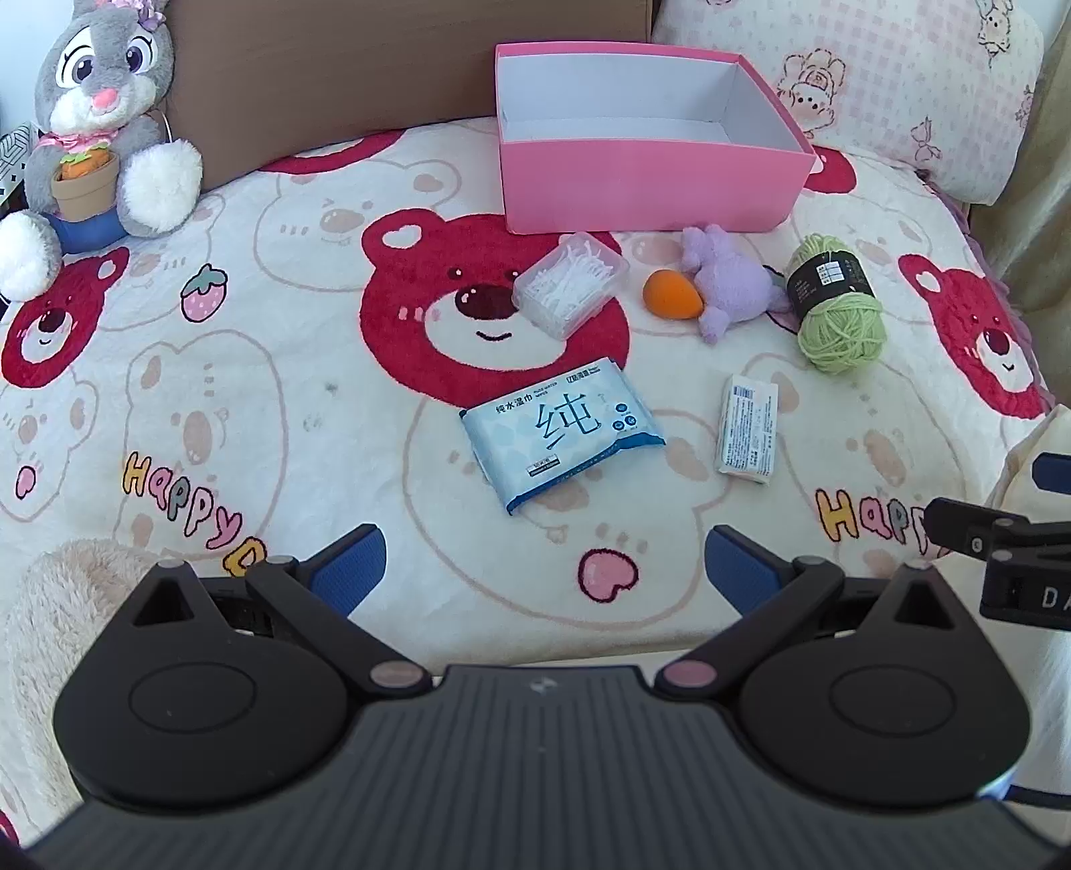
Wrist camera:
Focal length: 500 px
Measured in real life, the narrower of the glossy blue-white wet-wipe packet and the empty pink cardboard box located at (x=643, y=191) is the glossy blue-white wet-wipe packet.
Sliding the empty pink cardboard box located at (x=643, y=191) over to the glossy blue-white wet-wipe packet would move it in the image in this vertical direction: down.
